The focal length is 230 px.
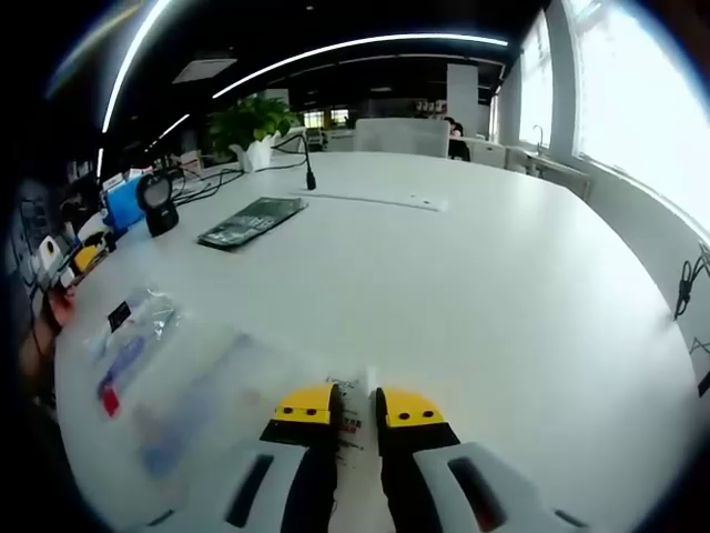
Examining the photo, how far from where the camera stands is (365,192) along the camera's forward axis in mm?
410

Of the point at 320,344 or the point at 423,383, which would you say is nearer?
the point at 423,383

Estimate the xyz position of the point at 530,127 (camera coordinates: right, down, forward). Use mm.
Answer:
(2123, -1928, 2084)

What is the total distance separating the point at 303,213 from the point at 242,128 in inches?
24.79

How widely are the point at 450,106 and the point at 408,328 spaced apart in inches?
208.52

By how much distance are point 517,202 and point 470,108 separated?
501.9 centimetres

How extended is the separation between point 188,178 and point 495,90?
5990 millimetres

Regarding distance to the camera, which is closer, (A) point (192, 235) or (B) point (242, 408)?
(B) point (242, 408)

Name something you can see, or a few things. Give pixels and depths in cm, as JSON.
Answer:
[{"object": "desk", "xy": [499, 278], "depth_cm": 20.2}, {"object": "sheet goods", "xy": [211, 405], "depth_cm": 10.6}]

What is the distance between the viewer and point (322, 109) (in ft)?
14.198

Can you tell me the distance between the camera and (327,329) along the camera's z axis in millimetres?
163

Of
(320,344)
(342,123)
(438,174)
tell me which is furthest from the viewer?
(342,123)

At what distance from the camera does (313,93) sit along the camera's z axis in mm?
4104

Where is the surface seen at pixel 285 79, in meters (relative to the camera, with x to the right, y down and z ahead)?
(-1.944, -4.527, 3.806)

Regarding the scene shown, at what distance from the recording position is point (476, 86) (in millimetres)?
3362

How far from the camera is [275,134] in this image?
0.771 m

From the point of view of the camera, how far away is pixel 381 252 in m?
0.243

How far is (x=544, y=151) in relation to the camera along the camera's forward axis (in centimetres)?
162.0
